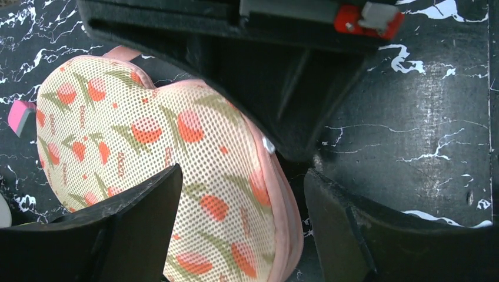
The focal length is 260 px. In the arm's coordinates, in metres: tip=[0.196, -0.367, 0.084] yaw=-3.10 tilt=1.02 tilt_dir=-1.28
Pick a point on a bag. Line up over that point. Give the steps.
Bag: pixel (122, 127)
Going straight down, the gripper lands at: (246, 175)
Offset right in the picture ≈ -0.111 m
Offset up in the picture ≈ 0.037 m
Picture right, in the arm's axes = (cos(yaw), sin(yaw)) = (cos(-3.10), sin(-3.10)) = (-0.999, -0.042)
Picture up, in the arm's axes = (-sin(yaw), cos(yaw)) = (0.042, -0.999)
Move = offset right × picture right + offset up × picture up = -0.111 × (-0.999, -0.042) + 0.037 × (0.042, -0.999) = (0.112, -0.032) m
Goal = tip + move = (0.196, -0.367) + (0.112, -0.032) = (0.308, -0.399) m
Length of the move = √(0.112² + (-0.032)²) = 0.116 m
Lined up before the move (within 0.02 m)? 0.116 ≥ 0.02, so no
